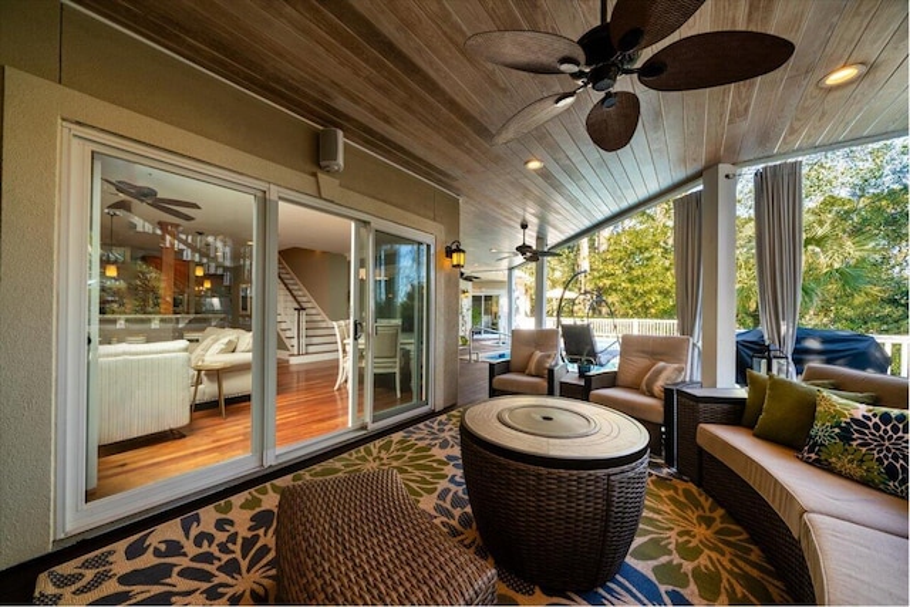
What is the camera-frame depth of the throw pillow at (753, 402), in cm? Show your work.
Opposite edges: (757, 371), (751, 428)
Physical span across the view ≈ 38.3 cm
Span in the image = √((757 - 751)² + (428 - 371)²) = 57 px
Focal length ≈ 330 px
Depth = focal length · physical span / span in the image = 330 · 38.3 / 57 = 221.7 cm
